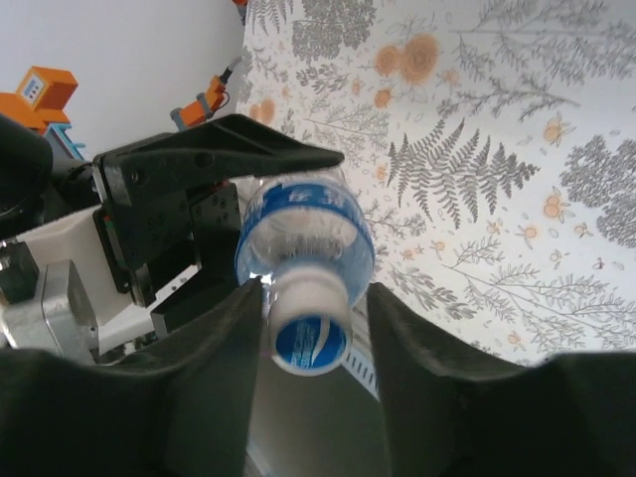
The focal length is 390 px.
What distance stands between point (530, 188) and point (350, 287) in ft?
0.755

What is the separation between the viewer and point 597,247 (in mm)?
286

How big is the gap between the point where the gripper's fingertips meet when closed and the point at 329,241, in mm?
22

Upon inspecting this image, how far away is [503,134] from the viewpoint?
33.1 centimetres

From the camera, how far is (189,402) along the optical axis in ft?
0.214

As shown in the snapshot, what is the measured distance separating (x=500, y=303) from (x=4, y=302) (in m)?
0.348

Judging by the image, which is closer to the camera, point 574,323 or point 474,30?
point 574,323

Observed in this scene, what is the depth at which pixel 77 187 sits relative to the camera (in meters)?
0.232

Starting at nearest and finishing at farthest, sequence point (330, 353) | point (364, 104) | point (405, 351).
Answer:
point (405, 351), point (330, 353), point (364, 104)

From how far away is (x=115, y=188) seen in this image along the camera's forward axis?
175 millimetres

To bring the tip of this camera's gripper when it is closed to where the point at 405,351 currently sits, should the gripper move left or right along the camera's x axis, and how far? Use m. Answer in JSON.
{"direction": "right", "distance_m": 0.020}

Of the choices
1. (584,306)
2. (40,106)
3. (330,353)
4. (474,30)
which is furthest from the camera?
(40,106)

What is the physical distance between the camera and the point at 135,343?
454mm

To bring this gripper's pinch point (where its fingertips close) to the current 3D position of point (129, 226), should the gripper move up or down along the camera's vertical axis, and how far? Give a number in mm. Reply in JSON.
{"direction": "up", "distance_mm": 25}

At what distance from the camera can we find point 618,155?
27.1 centimetres

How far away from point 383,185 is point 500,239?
146 millimetres

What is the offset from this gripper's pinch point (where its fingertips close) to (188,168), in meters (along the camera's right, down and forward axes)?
(-0.063, -0.053, 0.041)

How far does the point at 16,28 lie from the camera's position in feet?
1.693

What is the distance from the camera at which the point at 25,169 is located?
0.212m

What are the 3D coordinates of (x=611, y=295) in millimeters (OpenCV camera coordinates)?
(213, 43, 283)

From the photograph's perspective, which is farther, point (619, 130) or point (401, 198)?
point (401, 198)

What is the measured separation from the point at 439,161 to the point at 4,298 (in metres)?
0.347

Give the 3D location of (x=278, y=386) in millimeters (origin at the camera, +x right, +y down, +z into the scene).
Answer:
(-70, 255, 667)

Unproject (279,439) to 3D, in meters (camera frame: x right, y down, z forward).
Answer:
(-0.071, 0.360, 0.690)

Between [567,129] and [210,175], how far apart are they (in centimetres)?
26.6

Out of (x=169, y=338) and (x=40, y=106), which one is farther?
(x=40, y=106)

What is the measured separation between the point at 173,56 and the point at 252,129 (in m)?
0.516
